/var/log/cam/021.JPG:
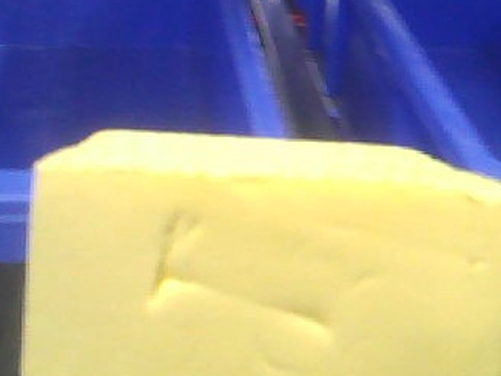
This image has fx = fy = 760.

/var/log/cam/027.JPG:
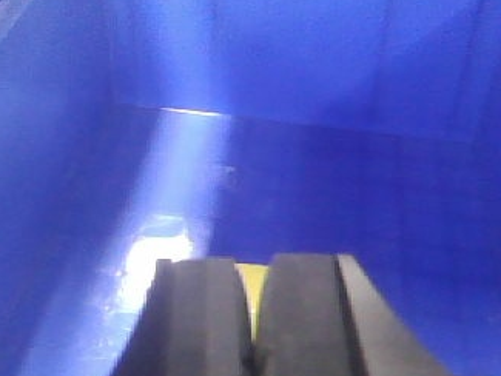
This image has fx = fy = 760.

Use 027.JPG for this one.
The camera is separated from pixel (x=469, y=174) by fifty-nine centimetres.
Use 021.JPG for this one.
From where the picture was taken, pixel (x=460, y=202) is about eight centimetres away.
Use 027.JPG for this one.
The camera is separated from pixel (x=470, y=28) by fifty-six centimetres.
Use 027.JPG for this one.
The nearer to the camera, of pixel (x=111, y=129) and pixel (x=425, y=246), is pixel (x=425, y=246).
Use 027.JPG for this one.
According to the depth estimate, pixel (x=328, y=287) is eleven centimetres from the camera.
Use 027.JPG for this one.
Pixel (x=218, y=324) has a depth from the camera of ten centimetres.
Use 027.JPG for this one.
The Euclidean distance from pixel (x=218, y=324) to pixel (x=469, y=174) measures fifty-three centimetres.
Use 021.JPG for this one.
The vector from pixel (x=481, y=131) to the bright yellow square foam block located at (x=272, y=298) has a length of seventy-two centimetres.
